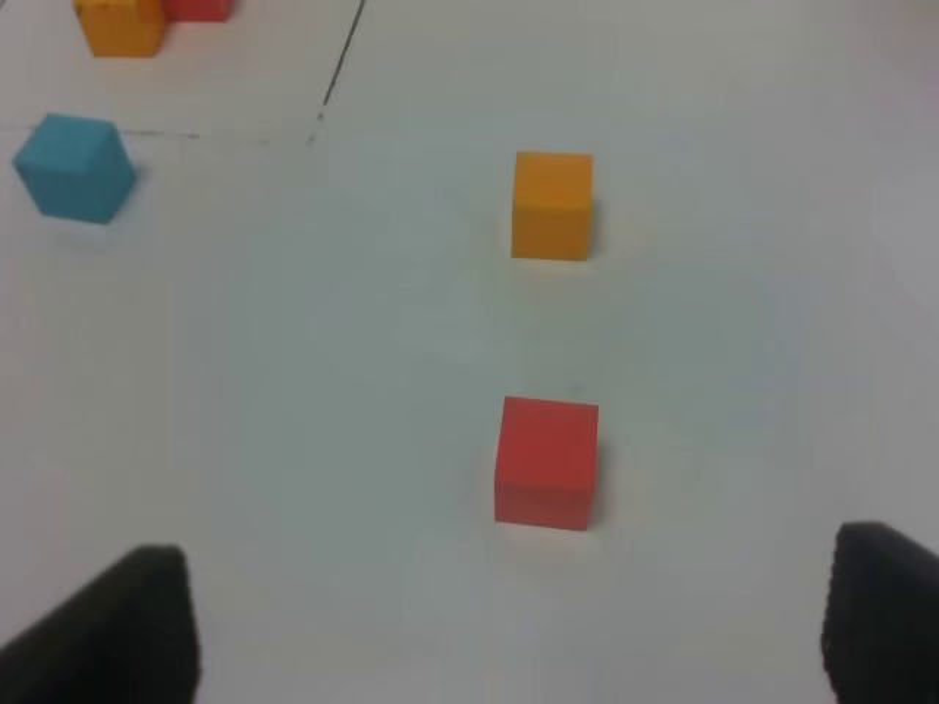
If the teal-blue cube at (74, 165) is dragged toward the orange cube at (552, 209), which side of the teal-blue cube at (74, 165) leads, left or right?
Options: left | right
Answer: right
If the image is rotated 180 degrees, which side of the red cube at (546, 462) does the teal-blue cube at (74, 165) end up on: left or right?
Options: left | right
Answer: right
